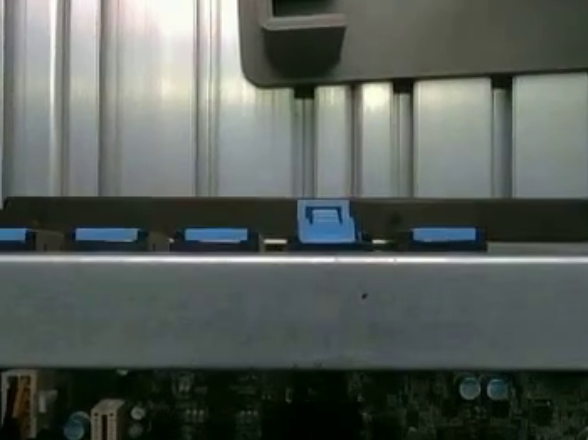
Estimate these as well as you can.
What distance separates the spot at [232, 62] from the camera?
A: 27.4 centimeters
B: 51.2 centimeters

A

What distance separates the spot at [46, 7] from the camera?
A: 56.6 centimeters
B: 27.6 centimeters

B

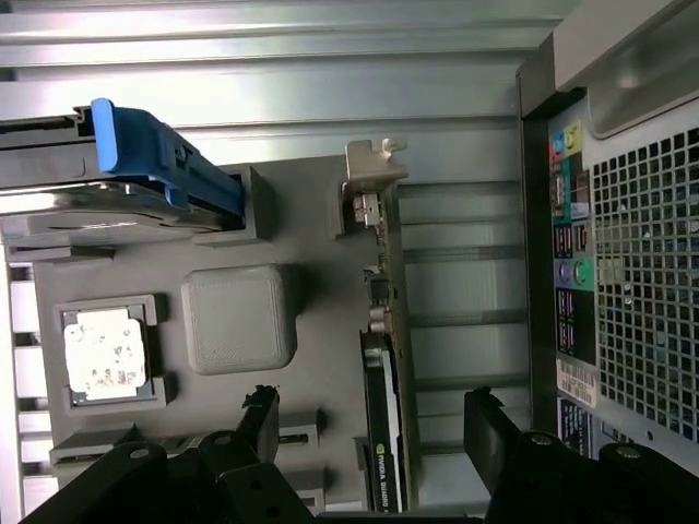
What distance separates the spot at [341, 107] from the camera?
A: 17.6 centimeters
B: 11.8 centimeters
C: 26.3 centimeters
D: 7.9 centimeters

C

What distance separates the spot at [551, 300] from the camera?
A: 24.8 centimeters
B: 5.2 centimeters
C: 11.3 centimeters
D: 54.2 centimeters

A

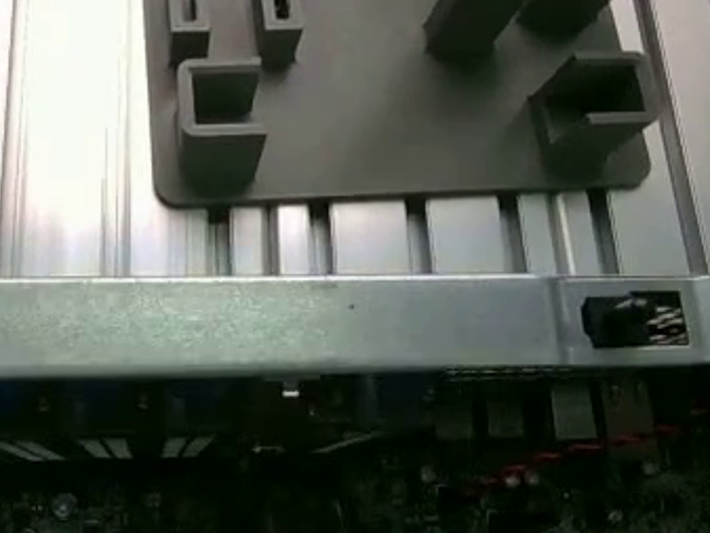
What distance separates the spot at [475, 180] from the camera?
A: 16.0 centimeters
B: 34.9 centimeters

B

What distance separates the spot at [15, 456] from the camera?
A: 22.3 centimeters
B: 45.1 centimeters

A

